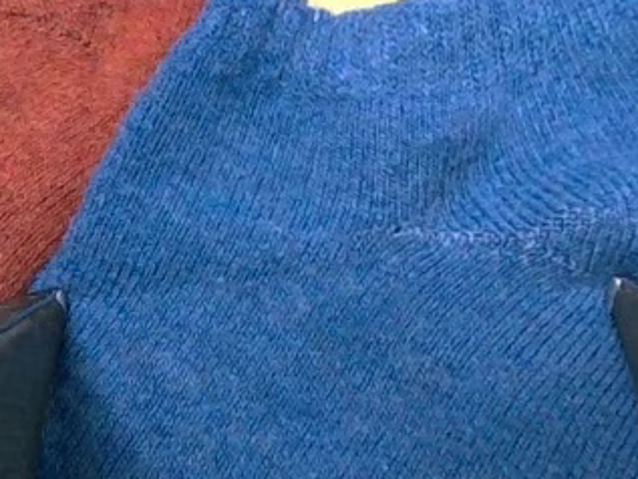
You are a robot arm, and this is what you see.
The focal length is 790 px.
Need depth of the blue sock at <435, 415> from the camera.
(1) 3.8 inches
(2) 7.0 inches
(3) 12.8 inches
(1) 3.8 inches
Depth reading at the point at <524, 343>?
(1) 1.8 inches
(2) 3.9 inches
(2) 3.9 inches
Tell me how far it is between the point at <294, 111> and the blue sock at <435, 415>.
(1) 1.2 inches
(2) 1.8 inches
(2) 1.8 inches
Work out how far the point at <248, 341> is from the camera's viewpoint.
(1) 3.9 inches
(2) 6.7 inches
(1) 3.9 inches
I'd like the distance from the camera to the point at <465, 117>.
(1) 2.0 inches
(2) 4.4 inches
(2) 4.4 inches
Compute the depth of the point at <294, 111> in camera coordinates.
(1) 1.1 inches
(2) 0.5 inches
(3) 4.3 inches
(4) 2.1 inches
(3) 4.3 inches
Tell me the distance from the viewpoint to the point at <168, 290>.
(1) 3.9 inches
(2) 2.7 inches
(1) 3.9 inches
